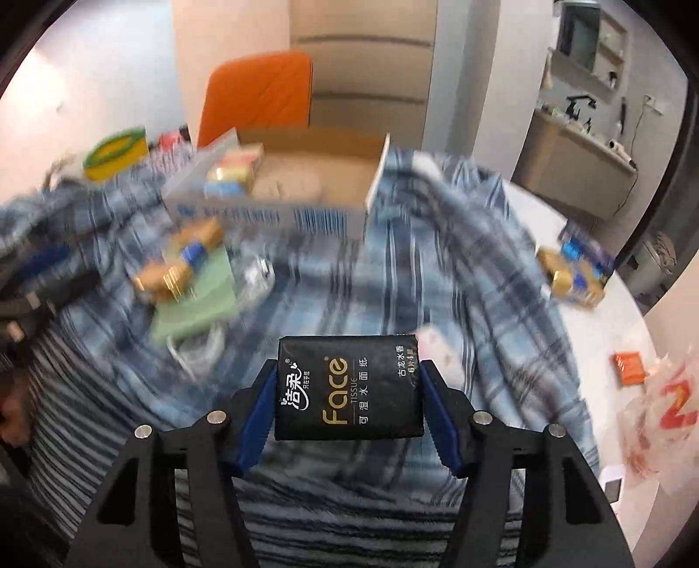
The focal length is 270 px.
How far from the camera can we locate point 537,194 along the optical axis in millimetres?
1051

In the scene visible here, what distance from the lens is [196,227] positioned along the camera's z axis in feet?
0.710

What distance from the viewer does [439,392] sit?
89 millimetres

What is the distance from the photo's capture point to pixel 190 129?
1.325m

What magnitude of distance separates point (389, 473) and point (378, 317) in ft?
0.354

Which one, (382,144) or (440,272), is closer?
(440,272)

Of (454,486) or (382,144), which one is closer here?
(454,486)

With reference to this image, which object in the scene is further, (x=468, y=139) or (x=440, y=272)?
(x=468, y=139)

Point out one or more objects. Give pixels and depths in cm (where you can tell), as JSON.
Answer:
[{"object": "black tissue pack", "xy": [350, 385], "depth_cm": 10.4}, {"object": "table", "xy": [612, 306]}]

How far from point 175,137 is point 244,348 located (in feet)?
9.570

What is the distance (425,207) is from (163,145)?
3020mm

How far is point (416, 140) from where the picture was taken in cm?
91.8

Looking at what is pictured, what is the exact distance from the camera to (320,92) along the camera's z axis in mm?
790

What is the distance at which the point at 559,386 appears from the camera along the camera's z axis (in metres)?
0.124

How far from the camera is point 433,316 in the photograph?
18.3cm

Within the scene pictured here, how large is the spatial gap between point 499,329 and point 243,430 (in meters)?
0.174

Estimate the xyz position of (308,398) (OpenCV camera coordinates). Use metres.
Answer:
(-0.016, 0.041, 0.101)

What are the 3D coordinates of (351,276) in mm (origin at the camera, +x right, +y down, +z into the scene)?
(2, -14, 202)
